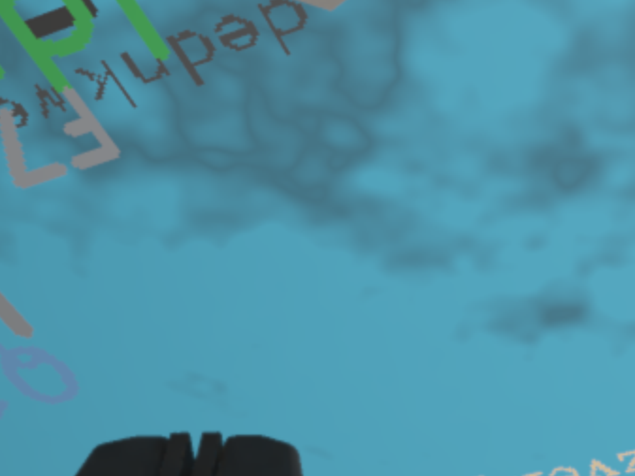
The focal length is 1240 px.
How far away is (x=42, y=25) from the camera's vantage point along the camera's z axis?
203mm

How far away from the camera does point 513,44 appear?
193 millimetres

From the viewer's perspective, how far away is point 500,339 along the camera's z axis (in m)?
0.238

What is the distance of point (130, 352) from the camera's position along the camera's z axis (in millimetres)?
252

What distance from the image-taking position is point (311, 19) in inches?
7.69

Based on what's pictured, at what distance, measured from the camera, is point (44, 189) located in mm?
226
